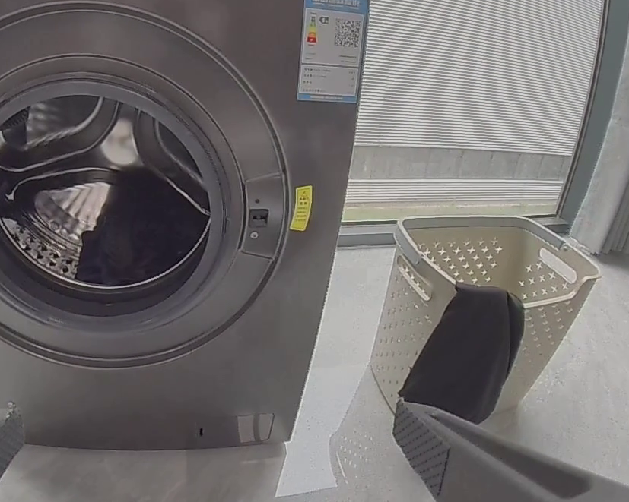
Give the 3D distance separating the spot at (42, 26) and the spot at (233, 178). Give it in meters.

0.251

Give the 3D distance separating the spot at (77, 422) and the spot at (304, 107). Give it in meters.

0.585

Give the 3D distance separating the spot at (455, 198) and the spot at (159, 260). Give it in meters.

1.312

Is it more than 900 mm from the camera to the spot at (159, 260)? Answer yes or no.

no

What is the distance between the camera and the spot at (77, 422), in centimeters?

53.8

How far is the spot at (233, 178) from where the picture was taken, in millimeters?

417

